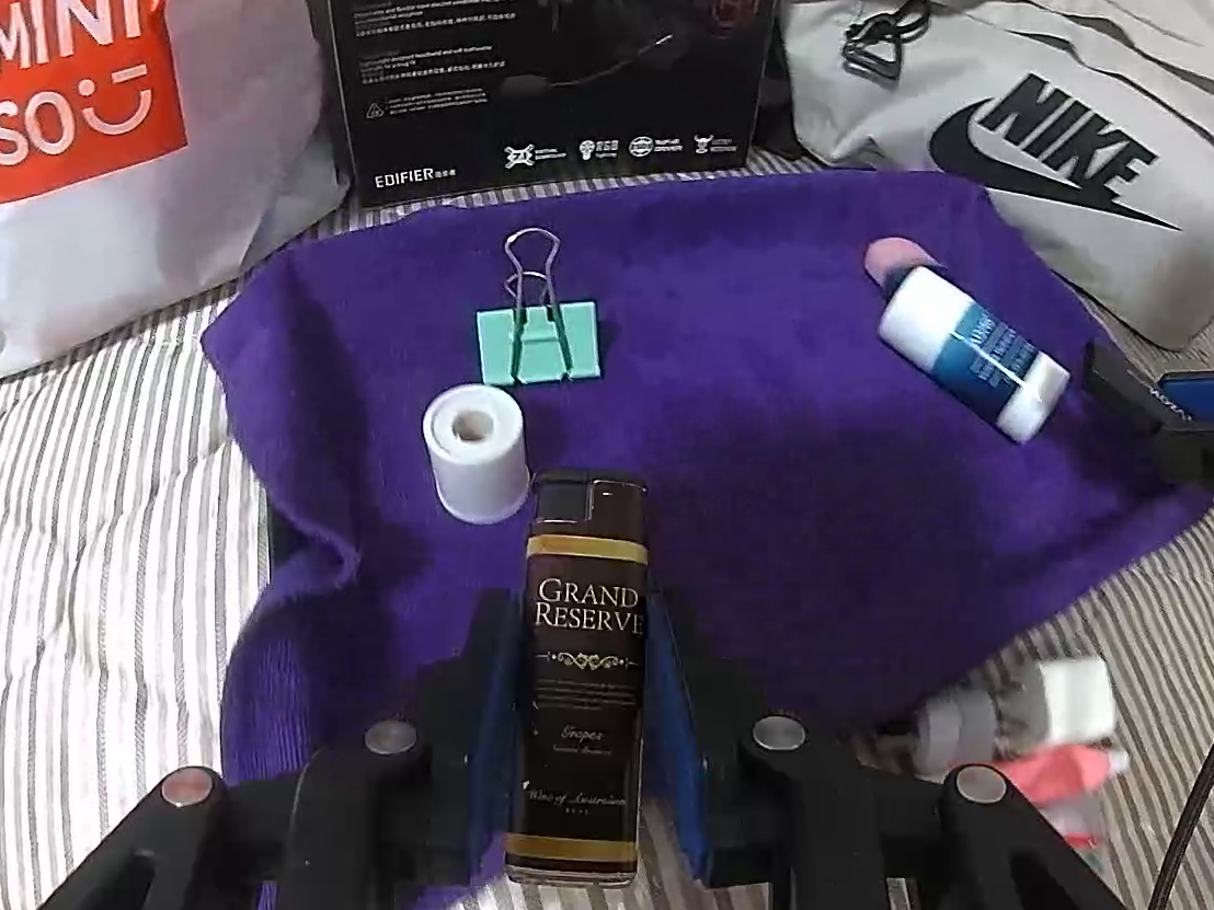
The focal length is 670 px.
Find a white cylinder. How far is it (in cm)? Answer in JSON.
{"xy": [474, 453], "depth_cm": 18.5}
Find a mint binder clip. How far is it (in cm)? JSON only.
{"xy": [537, 338], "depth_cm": 23.2}
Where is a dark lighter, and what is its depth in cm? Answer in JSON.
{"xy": [584, 682], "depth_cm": 10.8}
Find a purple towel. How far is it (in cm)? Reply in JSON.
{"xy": [756, 422], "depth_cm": 23.1}
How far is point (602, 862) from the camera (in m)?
0.10
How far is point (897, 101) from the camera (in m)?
0.29
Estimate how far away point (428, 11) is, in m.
0.24
